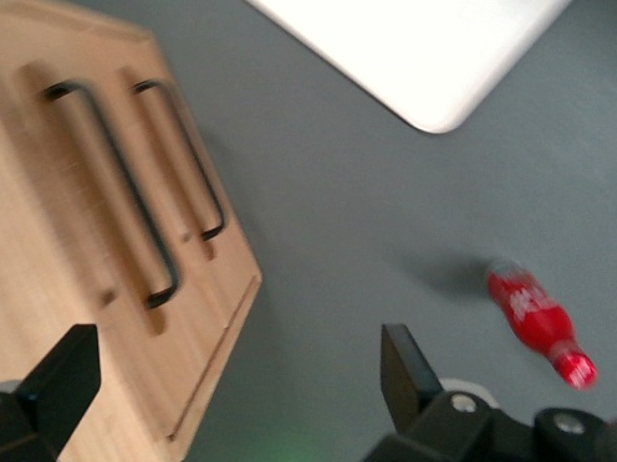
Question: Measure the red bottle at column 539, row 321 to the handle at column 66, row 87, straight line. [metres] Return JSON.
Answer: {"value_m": 0.466}

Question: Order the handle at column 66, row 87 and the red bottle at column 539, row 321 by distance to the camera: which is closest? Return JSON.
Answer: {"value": "handle"}

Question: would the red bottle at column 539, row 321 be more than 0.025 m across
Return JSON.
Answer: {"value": true}

